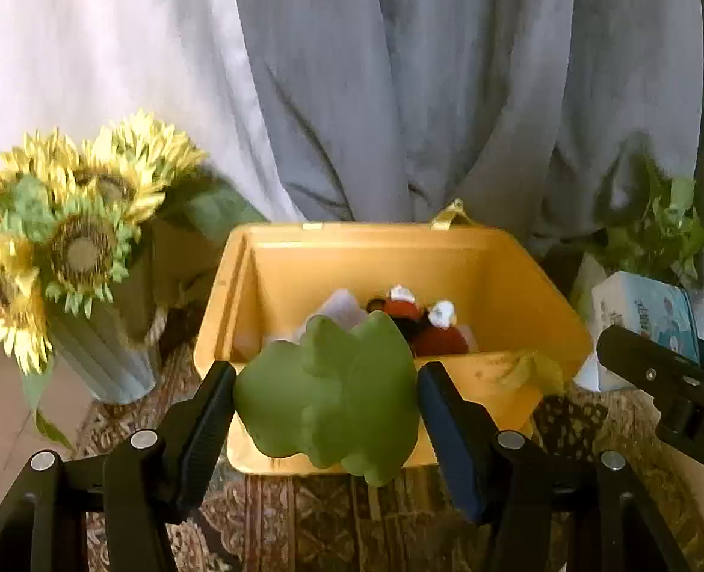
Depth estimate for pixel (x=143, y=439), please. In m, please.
About 0.07 m.
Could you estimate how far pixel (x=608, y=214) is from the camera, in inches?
I'd say 16 in.
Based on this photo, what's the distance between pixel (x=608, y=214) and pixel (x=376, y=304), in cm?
Around 36 cm, point to point.
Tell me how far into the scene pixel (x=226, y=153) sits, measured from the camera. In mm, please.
Maybe 344 mm.
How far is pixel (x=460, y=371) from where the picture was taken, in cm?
Somewhere near 23 cm.
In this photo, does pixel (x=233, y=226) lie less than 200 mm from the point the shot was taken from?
no
